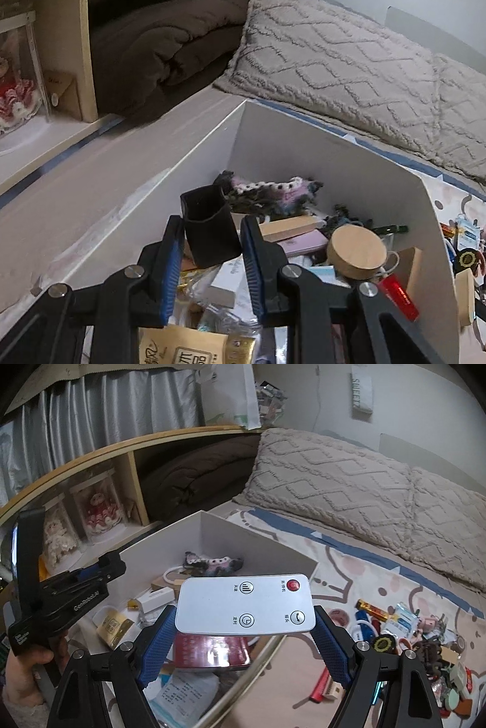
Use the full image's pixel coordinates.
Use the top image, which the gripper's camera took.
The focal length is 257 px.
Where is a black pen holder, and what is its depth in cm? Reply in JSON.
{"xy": [208, 226], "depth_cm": 10.3}
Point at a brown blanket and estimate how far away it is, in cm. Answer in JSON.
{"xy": [162, 52], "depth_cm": 39.8}
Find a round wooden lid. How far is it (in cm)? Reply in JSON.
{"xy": [356, 251], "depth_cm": 21.1}
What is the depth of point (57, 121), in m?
0.407
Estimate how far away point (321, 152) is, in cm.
29.5
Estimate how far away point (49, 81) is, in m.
0.387
